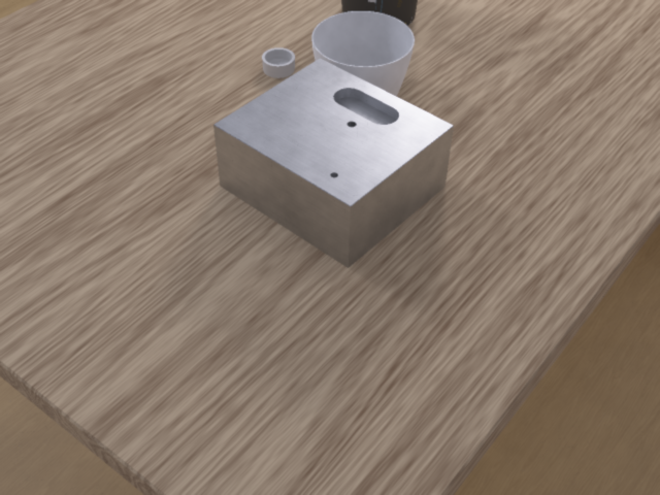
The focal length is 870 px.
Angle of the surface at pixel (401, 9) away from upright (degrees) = 4°
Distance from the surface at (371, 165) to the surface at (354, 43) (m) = 0.274m
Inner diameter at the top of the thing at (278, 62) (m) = 0.032m
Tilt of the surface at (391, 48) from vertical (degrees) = 12°
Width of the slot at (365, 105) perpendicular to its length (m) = 0.032m
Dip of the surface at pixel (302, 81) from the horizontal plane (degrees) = 0°
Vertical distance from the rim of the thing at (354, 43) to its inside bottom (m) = 0.067m
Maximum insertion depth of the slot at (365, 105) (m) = 0.011m
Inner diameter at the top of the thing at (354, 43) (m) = 0.108m
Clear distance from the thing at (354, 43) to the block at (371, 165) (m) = 0.013m
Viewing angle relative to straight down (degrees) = 44°
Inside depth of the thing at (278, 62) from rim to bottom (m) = 0.013m
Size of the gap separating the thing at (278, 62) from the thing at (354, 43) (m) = 0.038m
